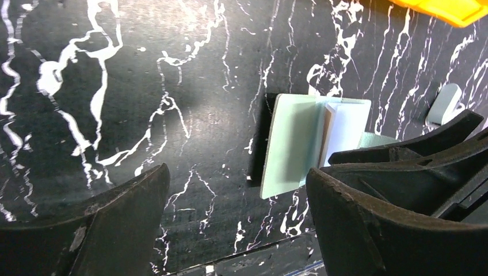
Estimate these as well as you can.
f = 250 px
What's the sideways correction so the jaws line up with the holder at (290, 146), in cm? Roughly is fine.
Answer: right: 5 centimeters
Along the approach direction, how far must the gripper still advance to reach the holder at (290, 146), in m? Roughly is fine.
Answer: ~0.07 meters
